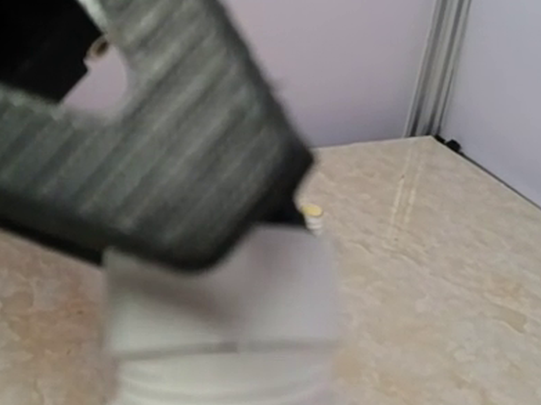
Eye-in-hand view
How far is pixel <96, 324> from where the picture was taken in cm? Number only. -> 50.3
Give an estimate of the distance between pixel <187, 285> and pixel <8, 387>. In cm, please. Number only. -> 41.3
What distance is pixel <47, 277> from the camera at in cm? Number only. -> 54.4
